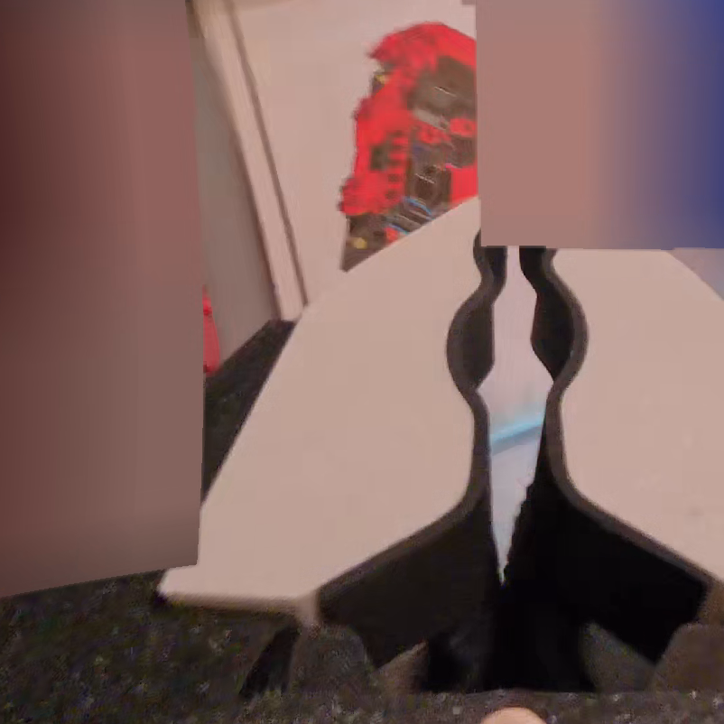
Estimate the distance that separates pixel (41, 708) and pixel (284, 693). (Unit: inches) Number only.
0.7
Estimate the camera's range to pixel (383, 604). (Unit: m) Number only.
0.073
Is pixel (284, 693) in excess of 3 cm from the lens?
Yes
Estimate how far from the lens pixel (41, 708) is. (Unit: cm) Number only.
6.8
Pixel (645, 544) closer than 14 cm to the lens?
Yes
